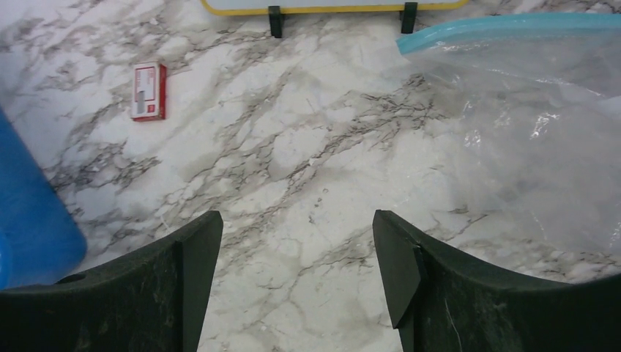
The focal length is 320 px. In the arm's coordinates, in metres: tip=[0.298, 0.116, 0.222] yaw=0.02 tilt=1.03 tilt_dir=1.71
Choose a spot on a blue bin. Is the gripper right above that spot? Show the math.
Blue bin: pixel (42, 238)
Where the gripper would land: (339, 220)
Error right in the image ≈ -0.307 m
Error up in the image ≈ -0.019 m
Image right, in the arm's axes = (cos(yaw), sin(yaw)) = (cos(0.02), sin(0.02)) = (1.000, 0.020)
Image up, in the arm's axes = (-sin(yaw), cos(yaw)) = (-0.020, 1.000)
Move = error right × image right + error up × image up = -0.307 × (1.000, 0.020) + (-0.019) × (-0.020, 1.000) = (-0.307, -0.025) m
Target = tip + move = (0.298, 0.116) + (-0.307, -0.025) = (-0.009, 0.091) m
Distance to move = √((-0.307)² + (-0.025)²) = 0.308 m
Lined up (within 0.02 m)? 0.308 ≥ 0.02, so no
